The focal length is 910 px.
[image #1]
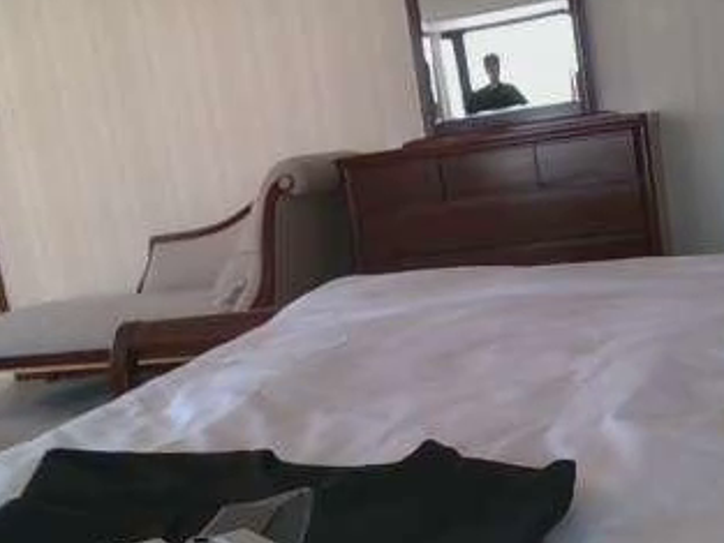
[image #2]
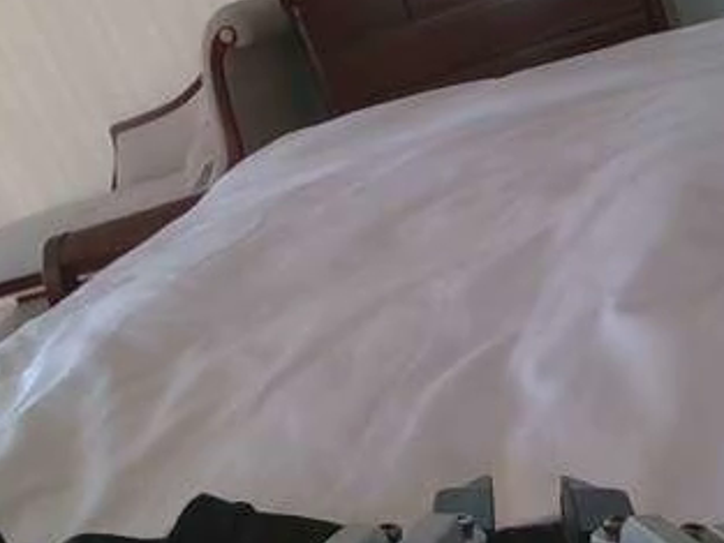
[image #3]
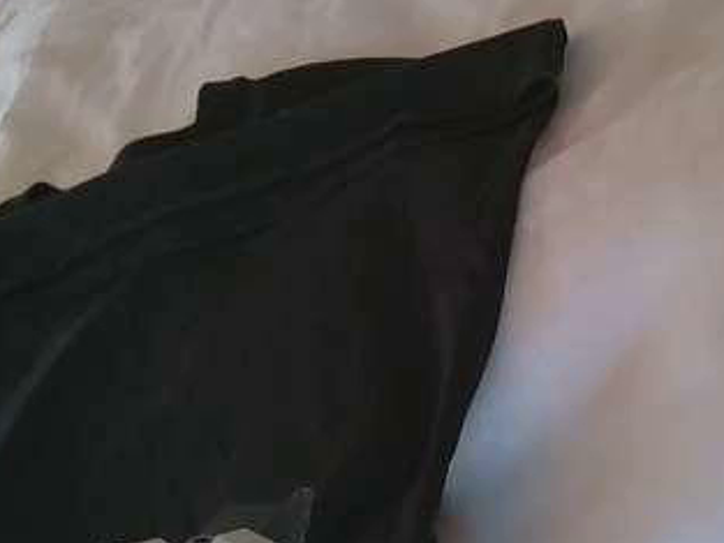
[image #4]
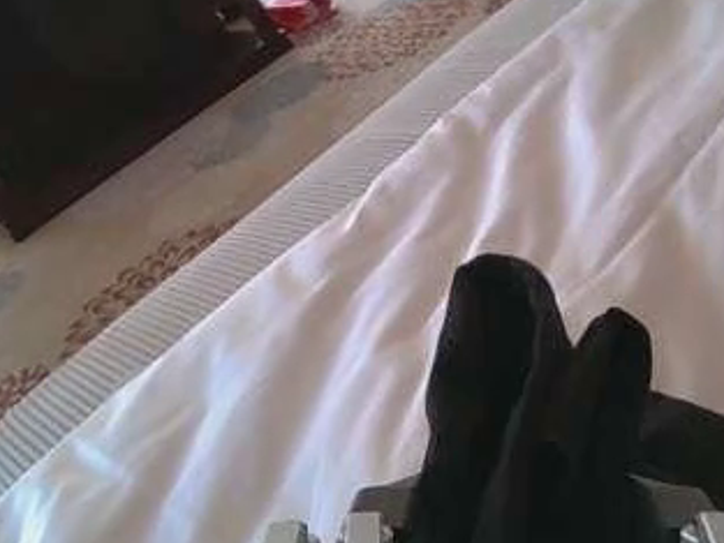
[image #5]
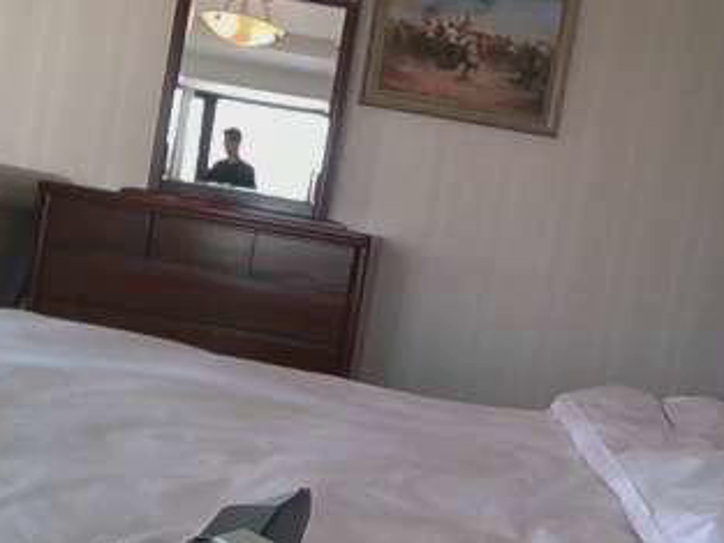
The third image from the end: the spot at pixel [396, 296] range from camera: 1.1 feet
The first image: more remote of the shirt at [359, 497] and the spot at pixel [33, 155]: The spot at pixel [33, 155]
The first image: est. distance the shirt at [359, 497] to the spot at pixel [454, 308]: 2.3 feet
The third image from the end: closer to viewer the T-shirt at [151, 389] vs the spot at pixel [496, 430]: The spot at pixel [496, 430]
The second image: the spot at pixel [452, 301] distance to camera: 1.8 feet
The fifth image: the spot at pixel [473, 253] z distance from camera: 12.0 feet
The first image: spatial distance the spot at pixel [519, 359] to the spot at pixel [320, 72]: 10.3 feet
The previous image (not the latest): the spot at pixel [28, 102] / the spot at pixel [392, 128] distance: 7.0 feet
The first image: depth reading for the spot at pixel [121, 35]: 14.2 feet
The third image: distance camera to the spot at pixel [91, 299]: 1.6 feet
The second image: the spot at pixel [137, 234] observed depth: 5.6 feet
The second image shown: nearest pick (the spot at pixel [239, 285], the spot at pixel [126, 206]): The spot at pixel [239, 285]
